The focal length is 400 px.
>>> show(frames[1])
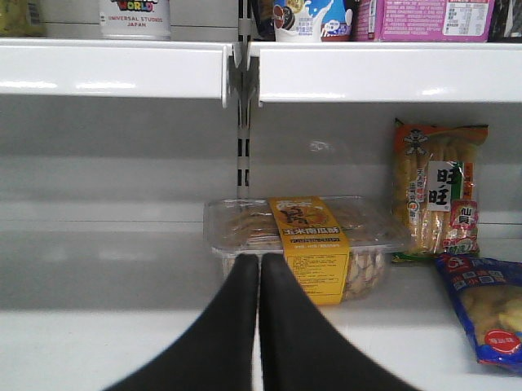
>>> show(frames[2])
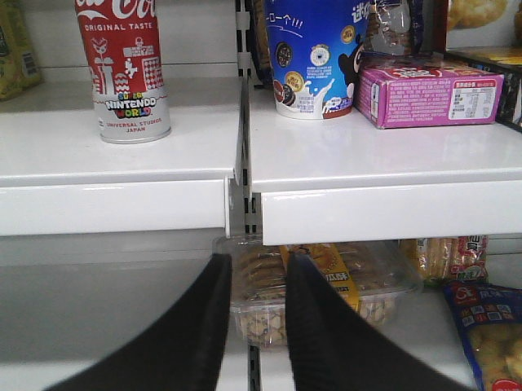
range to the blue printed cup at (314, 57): 31.1 cm
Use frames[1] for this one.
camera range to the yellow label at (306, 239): 44.3 cm
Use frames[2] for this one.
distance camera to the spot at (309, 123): 32.6 cm
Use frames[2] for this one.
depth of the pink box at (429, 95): 28.8 cm
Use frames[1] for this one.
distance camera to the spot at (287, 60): 21.6 cm
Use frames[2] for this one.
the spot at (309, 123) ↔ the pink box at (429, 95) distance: 9.0 cm
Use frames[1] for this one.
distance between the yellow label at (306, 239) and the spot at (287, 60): 26.3 cm
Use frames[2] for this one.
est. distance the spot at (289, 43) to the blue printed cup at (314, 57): 2.2 cm
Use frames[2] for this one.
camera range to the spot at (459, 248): 57.0 cm
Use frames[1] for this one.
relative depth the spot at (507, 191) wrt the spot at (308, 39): 31.0 cm
